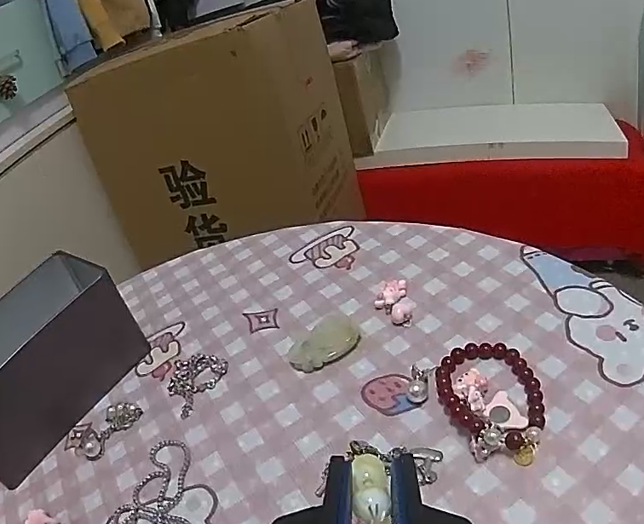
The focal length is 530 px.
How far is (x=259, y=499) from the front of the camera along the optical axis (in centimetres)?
23.1

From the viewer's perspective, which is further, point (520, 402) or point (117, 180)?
point (117, 180)

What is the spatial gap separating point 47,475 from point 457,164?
1149 millimetres

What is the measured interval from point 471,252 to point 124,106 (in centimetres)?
80.8

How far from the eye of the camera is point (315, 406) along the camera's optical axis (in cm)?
27.1

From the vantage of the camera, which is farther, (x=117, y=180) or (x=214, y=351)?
(x=117, y=180)

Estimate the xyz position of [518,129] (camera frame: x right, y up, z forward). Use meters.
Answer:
(0.490, 0.350, 1.255)

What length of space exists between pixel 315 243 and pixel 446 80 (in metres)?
1.23

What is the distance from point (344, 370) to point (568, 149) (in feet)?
3.60

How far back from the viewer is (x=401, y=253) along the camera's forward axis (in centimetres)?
36.4

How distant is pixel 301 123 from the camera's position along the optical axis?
95.3 cm

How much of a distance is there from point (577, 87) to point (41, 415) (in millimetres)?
1518

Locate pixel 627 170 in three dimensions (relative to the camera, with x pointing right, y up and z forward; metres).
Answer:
(0.714, 0.240, 1.092)

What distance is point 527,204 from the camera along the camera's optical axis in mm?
1218

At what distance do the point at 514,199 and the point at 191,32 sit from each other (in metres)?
0.83

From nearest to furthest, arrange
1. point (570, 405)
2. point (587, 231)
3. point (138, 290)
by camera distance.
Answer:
point (570, 405), point (138, 290), point (587, 231)

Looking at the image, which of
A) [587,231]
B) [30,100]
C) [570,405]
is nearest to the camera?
[570,405]

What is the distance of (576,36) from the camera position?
1258 mm

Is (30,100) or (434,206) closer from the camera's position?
(30,100)

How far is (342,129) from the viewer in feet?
3.81

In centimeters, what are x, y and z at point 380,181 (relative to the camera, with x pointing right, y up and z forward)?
(14.1, 20.1, 128.7)

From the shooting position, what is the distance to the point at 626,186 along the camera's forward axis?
3.629ft

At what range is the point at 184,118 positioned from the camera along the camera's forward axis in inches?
35.85
